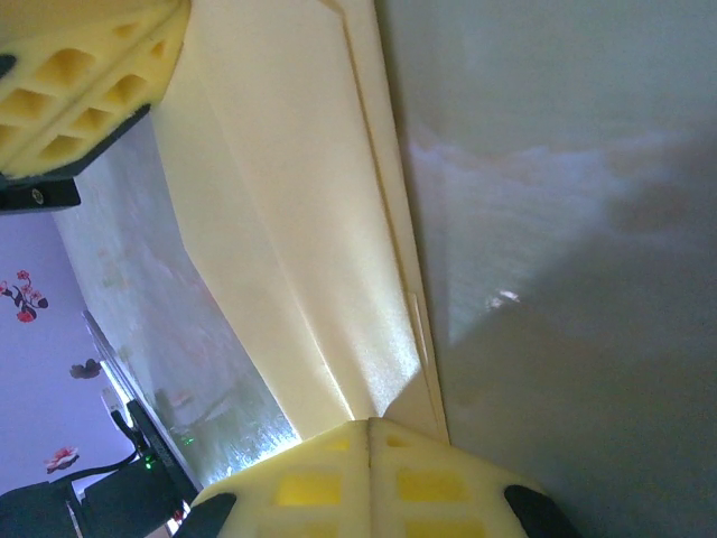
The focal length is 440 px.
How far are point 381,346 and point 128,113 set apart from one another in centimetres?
9.2

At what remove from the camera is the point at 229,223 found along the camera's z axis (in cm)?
11.3

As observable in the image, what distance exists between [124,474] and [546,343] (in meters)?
0.426

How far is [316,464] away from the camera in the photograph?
72 millimetres

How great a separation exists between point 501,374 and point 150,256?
17.9 centimetres

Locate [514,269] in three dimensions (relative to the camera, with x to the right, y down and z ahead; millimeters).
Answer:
(19, 0, 55)

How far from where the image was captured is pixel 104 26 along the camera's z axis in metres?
0.083

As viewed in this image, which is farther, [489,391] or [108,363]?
[108,363]

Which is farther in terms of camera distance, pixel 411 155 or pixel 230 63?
pixel 230 63

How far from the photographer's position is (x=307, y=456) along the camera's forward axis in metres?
0.074

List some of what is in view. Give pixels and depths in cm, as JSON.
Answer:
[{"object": "paper", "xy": [291, 223], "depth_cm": 8.9}]

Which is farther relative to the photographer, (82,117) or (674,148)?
(82,117)

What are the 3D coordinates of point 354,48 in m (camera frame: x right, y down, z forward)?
(-0.001, -0.031, 0.061)

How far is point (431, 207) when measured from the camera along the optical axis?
6.2cm

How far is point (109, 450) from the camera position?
0.700 meters

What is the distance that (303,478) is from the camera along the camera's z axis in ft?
0.234

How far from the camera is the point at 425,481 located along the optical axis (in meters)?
0.071

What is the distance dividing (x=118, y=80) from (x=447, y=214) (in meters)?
0.087
